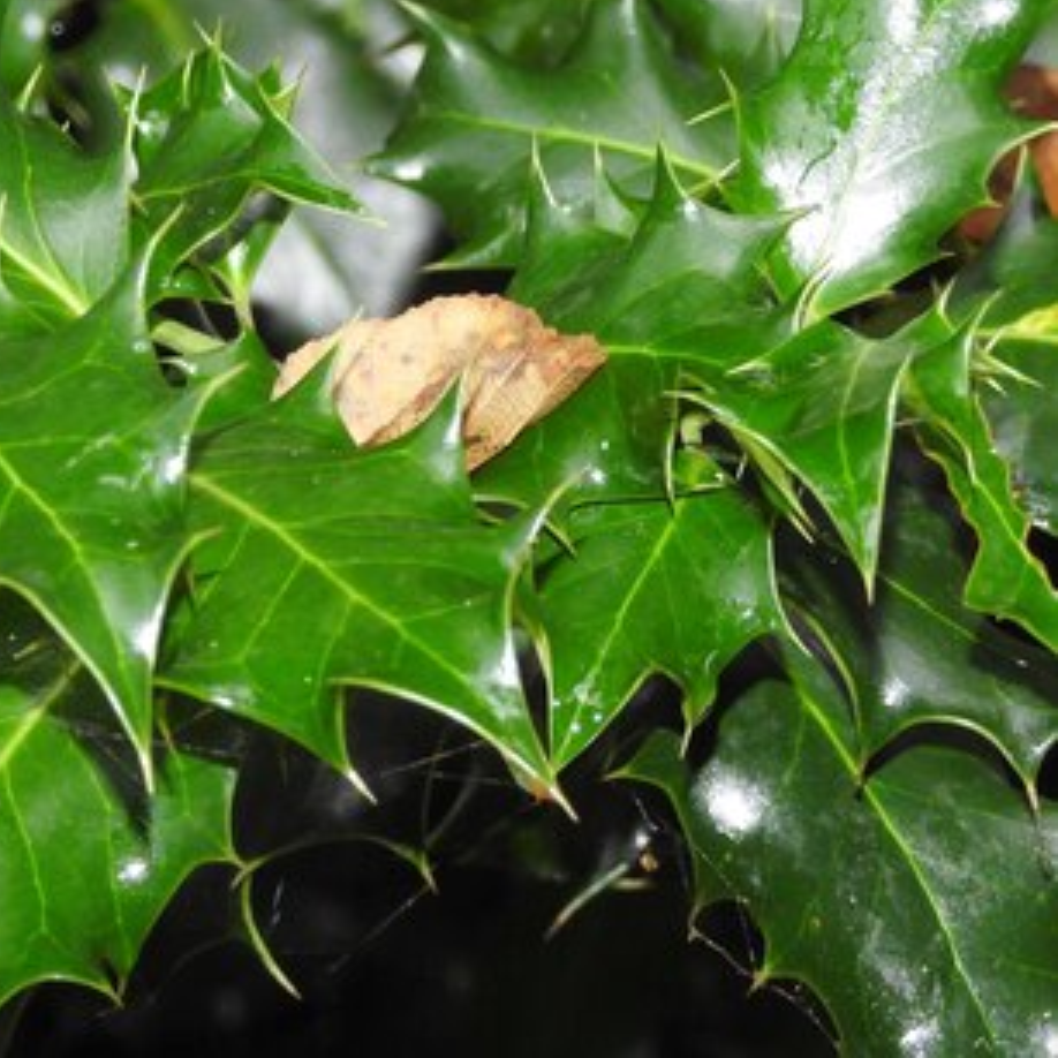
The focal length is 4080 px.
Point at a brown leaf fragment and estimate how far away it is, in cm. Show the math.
Pixel: (444, 361)
Edge pixels: (278, 378), (606, 357)
Span in the image = √((606 − 278)² + (378 − 357)²) = 329 px
Physical span ≈ 2.6 cm
Distance = focal length × physical span / span in the image = 4080 × 2.6 / 329 = 32.2 cm
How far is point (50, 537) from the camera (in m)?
0.291
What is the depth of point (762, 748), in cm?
32.8
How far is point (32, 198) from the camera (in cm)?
33.3
